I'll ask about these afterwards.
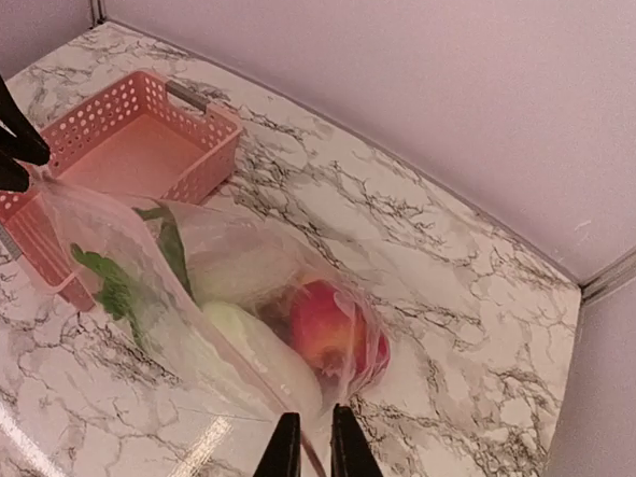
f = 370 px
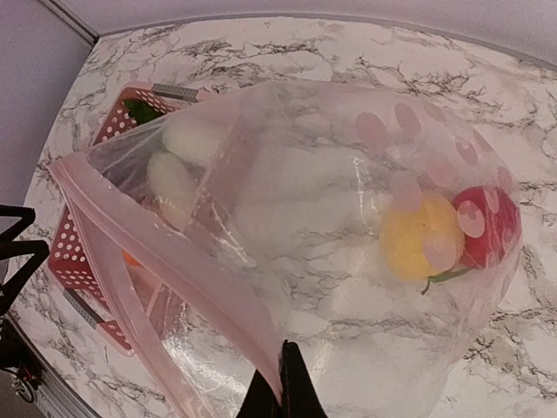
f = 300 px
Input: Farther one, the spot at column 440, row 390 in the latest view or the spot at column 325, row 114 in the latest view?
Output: the spot at column 325, row 114 in the latest view
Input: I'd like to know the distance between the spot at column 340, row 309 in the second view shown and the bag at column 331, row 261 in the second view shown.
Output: roughly 0.052 metres
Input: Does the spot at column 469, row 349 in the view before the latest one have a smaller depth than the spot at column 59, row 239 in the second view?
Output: no
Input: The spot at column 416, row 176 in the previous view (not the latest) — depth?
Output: roughly 0.560 metres
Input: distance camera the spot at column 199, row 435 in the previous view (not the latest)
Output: roughly 0.315 metres
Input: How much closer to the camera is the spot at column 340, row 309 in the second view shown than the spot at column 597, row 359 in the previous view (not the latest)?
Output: 0.137 metres
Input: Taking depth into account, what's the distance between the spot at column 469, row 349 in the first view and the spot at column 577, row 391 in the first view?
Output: roughly 0.208 metres
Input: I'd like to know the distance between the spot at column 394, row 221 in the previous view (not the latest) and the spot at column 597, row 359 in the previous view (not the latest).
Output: roughly 0.385 metres
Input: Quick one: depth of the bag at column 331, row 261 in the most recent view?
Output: roughly 0.307 metres
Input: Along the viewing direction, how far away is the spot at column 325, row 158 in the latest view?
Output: roughly 0.334 metres
